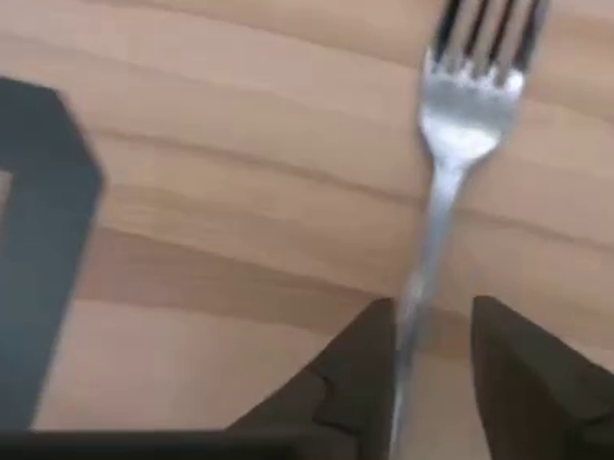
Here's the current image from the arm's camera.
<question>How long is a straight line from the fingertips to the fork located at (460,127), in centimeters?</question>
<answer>6.2</answer>
